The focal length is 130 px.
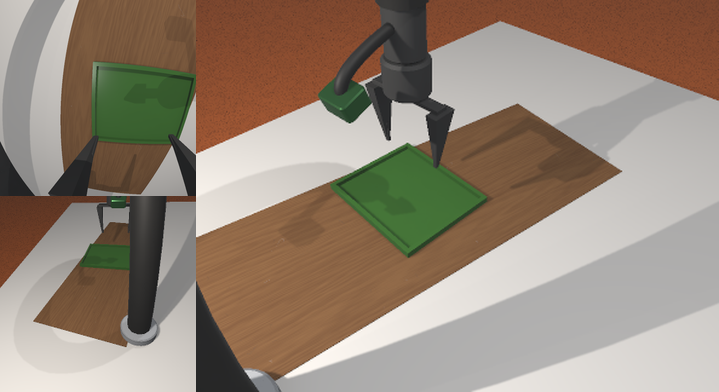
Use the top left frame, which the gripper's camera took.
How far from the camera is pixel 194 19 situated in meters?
0.157

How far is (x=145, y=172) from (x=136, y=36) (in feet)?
1.094

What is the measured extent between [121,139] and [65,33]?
23.6cm

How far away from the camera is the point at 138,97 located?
0.225m

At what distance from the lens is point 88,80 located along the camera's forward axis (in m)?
0.235

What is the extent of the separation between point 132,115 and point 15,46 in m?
0.297

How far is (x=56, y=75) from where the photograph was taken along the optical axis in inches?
9.59

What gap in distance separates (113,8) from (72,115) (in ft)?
0.720

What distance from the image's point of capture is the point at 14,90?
10.90 inches

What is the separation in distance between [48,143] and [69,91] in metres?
0.165

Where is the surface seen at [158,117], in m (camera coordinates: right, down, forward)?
(0.119, 0.040, 0.232)

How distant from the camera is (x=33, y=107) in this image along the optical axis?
28.1 centimetres

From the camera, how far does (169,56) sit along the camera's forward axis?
0.631 feet

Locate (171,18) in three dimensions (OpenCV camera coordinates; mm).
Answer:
(119, -141, 168)

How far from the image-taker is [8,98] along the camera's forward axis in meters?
0.291

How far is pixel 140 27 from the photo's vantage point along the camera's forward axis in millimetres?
186

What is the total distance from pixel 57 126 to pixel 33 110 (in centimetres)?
7.0

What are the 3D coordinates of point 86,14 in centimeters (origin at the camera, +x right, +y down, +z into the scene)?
(-2.7, -14.5, 19.4)
